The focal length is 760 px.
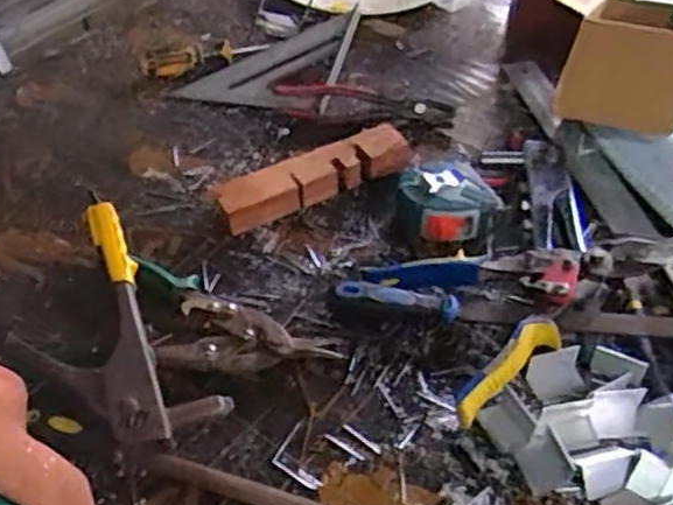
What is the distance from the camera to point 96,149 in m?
0.797

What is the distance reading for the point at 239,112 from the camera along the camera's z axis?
850mm

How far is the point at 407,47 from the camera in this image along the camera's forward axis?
94.2cm

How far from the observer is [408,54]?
0.935m

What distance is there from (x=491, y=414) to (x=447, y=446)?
4.8 cm

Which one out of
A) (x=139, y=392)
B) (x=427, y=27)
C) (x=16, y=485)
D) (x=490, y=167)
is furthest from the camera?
(x=427, y=27)

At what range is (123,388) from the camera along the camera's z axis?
53.5 cm

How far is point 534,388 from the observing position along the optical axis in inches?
23.09

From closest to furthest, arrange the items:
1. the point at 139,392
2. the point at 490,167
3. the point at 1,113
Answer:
1. the point at 139,392
2. the point at 490,167
3. the point at 1,113

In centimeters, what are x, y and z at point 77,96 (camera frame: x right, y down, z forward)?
(-29.1, -17.5, 85.9)

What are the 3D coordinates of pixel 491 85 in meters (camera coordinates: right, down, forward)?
(0.171, -0.184, 0.871)

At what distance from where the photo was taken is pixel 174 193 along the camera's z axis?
2.500ft

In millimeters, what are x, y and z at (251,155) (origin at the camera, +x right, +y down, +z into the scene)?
(-88, -99, 794)

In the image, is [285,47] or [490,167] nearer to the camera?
[490,167]

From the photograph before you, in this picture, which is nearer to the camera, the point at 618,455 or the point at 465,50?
the point at 618,455

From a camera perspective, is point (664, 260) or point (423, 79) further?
point (423, 79)

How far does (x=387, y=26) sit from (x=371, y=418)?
1.887ft

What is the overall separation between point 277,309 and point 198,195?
0.558ft

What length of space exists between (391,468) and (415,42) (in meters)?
0.580

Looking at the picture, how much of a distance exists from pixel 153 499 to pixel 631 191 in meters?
0.522

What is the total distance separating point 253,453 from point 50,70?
1.910ft

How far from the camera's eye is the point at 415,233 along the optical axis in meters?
0.701

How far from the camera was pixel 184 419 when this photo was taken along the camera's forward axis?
529 mm
